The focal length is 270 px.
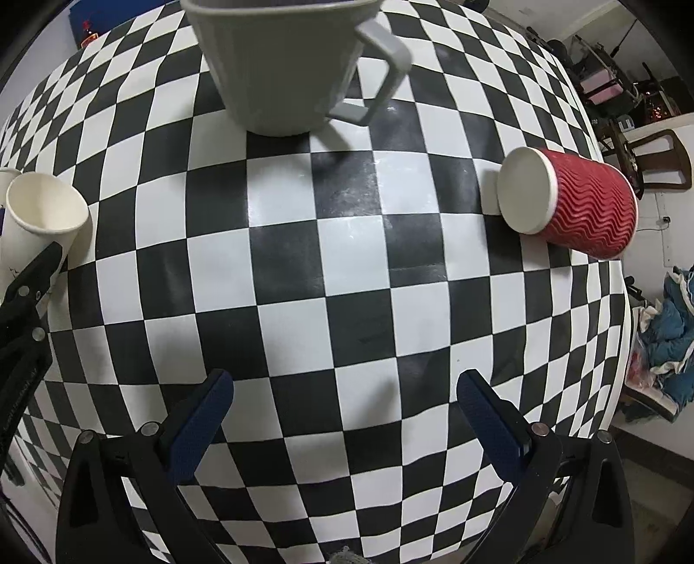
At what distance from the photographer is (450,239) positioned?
0.511 ft

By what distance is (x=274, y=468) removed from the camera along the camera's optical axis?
0.476 feet

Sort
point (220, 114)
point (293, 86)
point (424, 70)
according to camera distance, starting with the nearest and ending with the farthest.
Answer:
point (293, 86) < point (220, 114) < point (424, 70)

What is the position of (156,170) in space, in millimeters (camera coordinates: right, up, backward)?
(-115, 75, -120)

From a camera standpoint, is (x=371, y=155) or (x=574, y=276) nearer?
(x=371, y=155)

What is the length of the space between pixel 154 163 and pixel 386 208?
148 millimetres

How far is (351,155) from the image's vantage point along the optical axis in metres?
0.141

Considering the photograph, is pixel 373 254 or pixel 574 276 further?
pixel 574 276

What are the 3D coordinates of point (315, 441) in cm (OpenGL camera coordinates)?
(-1.9, -9.2, -14.9)

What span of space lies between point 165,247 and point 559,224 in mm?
240

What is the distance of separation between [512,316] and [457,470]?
0.440ft

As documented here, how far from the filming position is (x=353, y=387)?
15.0 centimetres

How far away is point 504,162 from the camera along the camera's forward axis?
15.3cm

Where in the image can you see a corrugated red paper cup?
[581, 204]

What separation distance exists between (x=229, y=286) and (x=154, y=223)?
6.2 centimetres

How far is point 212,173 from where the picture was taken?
128 millimetres

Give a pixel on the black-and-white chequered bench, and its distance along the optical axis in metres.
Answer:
(348, 269), 0.145 metres

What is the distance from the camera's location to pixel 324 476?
0.152 m

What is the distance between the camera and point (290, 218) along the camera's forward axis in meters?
0.138
